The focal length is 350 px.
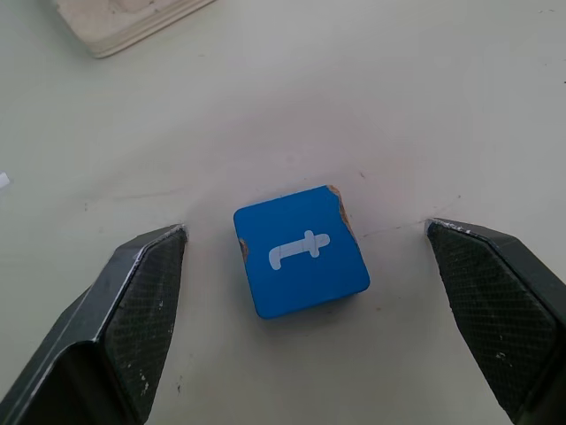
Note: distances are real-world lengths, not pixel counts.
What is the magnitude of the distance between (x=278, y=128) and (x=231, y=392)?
0.081 metres

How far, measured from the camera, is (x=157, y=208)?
10.9 cm

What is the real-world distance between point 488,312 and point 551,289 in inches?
0.54

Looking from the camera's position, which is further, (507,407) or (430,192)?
(430,192)

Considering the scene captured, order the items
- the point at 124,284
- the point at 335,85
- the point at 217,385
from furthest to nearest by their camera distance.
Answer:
the point at 335,85
the point at 217,385
the point at 124,284

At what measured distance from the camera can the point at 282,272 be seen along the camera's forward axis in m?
0.092

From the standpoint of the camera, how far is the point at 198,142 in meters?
0.116

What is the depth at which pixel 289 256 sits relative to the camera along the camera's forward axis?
93 mm

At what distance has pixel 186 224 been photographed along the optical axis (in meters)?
0.108

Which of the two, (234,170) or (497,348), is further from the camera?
(234,170)

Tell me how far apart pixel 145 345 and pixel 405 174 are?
89 mm

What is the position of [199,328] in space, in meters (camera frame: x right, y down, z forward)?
(-0.022, 0.033, 0.098)

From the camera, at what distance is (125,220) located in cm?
10.8

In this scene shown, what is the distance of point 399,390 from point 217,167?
82 millimetres

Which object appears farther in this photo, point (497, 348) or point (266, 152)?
point (266, 152)

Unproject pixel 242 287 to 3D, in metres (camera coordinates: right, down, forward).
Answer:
(-0.011, 0.022, 0.102)

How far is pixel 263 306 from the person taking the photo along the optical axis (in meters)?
0.089

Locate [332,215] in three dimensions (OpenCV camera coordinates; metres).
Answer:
(0.015, 0.001, 0.097)

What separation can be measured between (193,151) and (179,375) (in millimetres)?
68

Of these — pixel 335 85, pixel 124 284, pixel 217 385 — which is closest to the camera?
pixel 124 284

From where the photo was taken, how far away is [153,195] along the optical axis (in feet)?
0.363

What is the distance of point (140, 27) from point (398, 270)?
124 millimetres

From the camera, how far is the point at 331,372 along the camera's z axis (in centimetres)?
9.3
